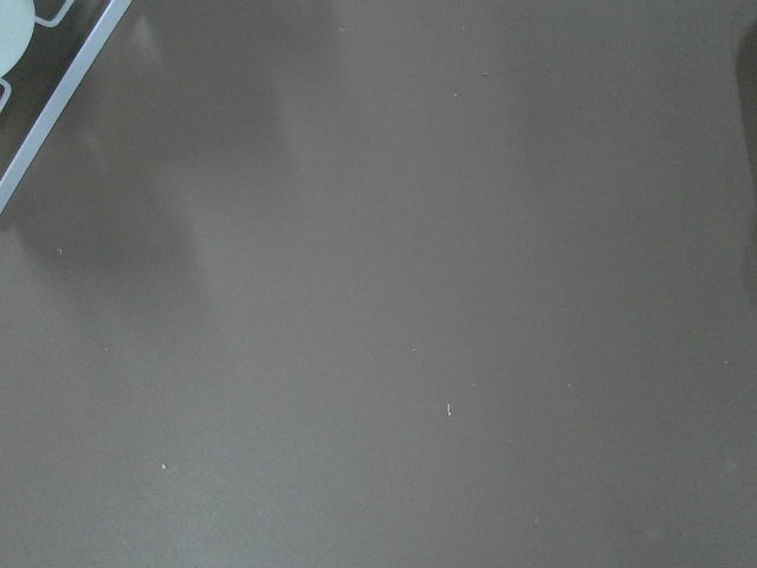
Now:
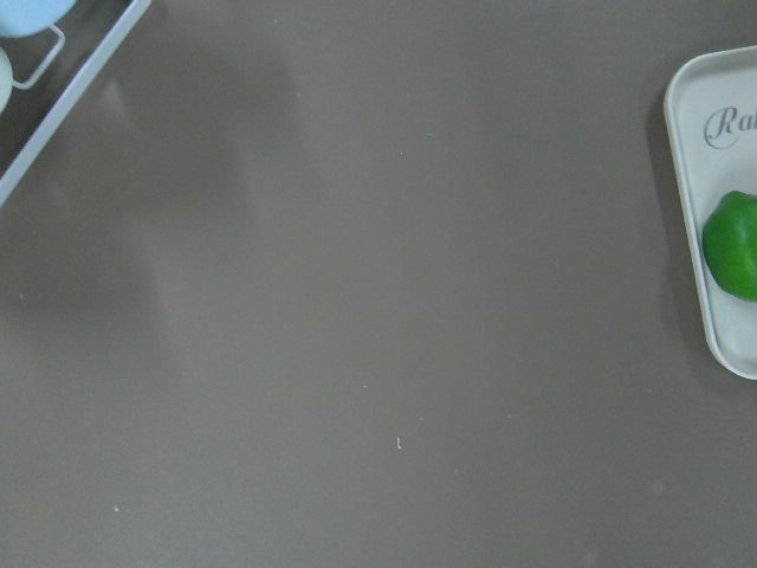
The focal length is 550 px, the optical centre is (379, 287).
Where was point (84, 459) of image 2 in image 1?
[129, 416]
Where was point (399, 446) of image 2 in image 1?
[450, 412]
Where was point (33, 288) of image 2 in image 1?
[71, 241]
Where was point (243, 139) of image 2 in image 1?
[285, 78]
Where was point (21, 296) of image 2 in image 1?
[60, 250]
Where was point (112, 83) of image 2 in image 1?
[143, 16]
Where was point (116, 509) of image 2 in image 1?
[163, 466]
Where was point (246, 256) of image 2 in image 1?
[290, 208]
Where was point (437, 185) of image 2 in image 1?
[499, 129]
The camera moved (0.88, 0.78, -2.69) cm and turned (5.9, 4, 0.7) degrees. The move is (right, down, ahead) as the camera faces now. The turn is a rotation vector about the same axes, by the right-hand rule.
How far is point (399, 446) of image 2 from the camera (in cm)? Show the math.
In image 1: (450, 412)
Lens distortion: small
Without the rotation = (450, 412) rotated by (-5.9, -4, -0.7) degrees = (415, 471)
Shift in y = 471 - 446 = 25 px
Pixels from centre = 471 - 287 = 184 px
Depth = (focal length * move down - pixels from centre * move ahead) / shift = (550 * 0.78 - 184 * (-2.69)) / 25 = (429 - (-494.96)) / 25 = 923.96 / 25 = 37.0 cm
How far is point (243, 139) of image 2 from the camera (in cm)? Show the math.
In image 1: (285, 78)
Lens distortion: small
Without the rotation = (285, 78) rotated by (-5.9, -4, -0.7) degrees = (247, 139)
Shift in x = 247 - 243 = 4 px, too small to triangulate
Estimated depth ~ 36.3 cm
